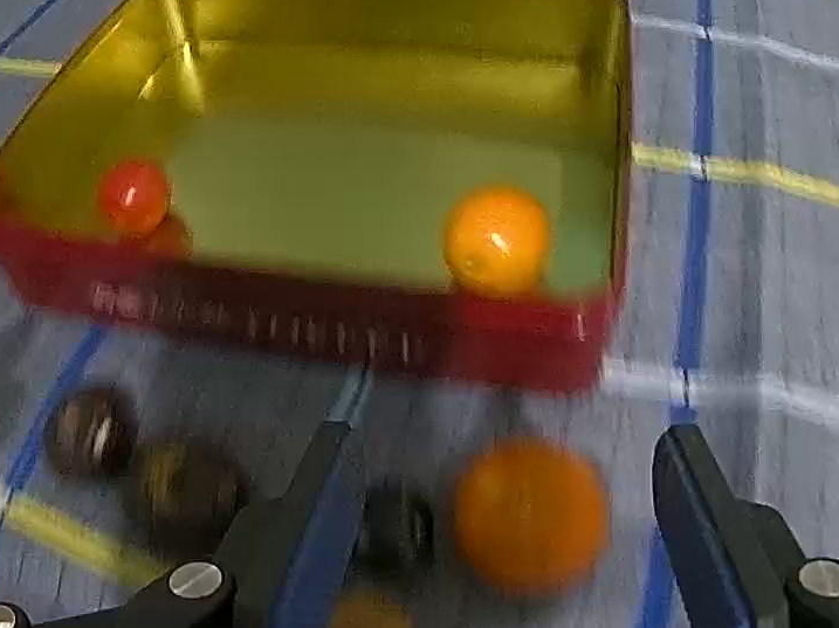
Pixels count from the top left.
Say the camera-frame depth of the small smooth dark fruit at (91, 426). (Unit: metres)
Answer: approx. 0.19m
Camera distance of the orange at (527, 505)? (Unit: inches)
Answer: approx. 7in
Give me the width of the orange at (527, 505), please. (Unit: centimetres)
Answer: approx. 4cm
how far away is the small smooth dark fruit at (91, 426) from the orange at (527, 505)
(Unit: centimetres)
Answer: approx. 13cm
